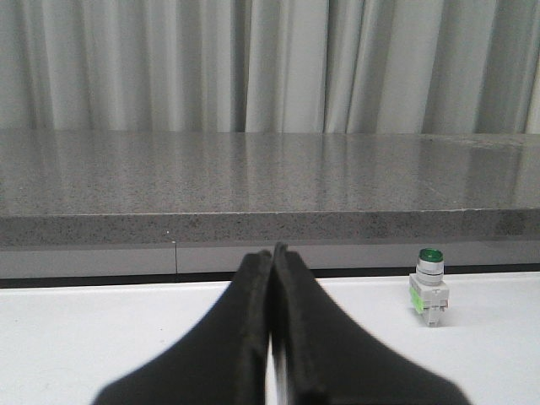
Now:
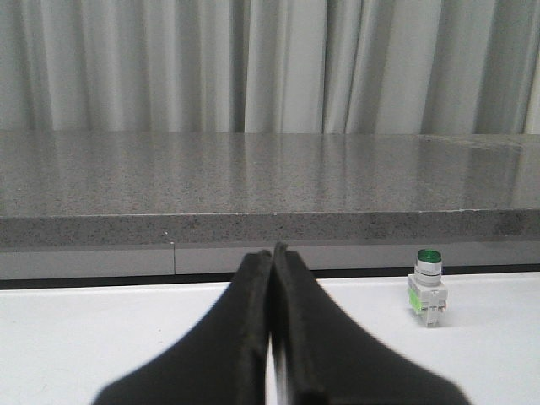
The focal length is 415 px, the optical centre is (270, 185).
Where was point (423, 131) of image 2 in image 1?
[425, 130]
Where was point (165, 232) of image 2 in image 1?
[167, 231]
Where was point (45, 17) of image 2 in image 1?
[46, 16]
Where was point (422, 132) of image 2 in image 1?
[423, 131]
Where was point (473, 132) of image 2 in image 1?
[475, 131]
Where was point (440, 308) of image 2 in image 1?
[441, 307]
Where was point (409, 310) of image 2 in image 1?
[411, 309]
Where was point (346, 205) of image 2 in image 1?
[347, 204]
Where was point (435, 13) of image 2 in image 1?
[437, 13]
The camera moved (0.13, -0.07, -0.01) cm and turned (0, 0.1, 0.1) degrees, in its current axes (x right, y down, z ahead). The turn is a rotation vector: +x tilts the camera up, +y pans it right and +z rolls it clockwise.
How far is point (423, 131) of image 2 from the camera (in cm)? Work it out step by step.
In image 1: (425, 130)
Lens distortion: small
Without the rotation = (425, 130) rotated by (0, -0.1, -0.1) degrees = (424, 130)
Parallax in x = 424 − 423 = 1 px, too small to triangulate
Estimated depth ≈ 115.0 cm
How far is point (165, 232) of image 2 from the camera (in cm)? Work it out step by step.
In image 1: (167, 231)
Lens distortion: small
Without the rotation = (167, 231) rotated by (0, -0.1, -0.1) degrees = (166, 231)
Parallax in x = 166 − 165 = 1 px, too small to triangulate
Estimated depth ≈ 49.9 cm
